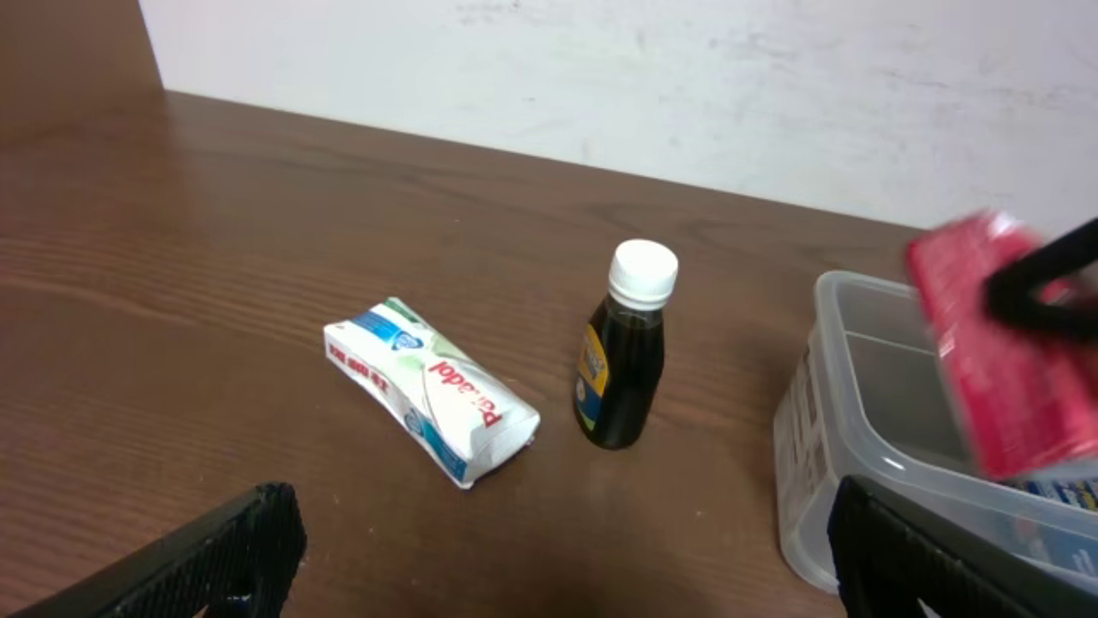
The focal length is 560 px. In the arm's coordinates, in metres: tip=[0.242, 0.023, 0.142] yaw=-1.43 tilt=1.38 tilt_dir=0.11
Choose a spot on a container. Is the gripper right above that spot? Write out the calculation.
Container: at (863, 421)
Where the gripper would land: below the picture
Offset right in the picture ≈ 0.122 m
Offset up in the picture ≈ 0.080 m
Picture right, in the arm's axes = (cos(yaw), sin(yaw)) = (cos(-1.43), sin(-1.43)) = (0.140, -0.990)
Picture up, in the arm's axes = (-sin(yaw), cos(yaw)) = (0.990, 0.140)
Move = offset right * picture right + offset up * picture up = 0.122 * (0.140, -0.990) + 0.080 * (0.990, 0.140) = (0.096, -0.110) m
Target = tip + move = (0.242, 0.023) + (0.096, -0.110) = (0.338, -0.087) m
Length of the move = sqrt(0.096^2 + (-0.110)^2) = 0.146 m
Lined up (within 0.02 m)? 0.146 >= 0.02, so no
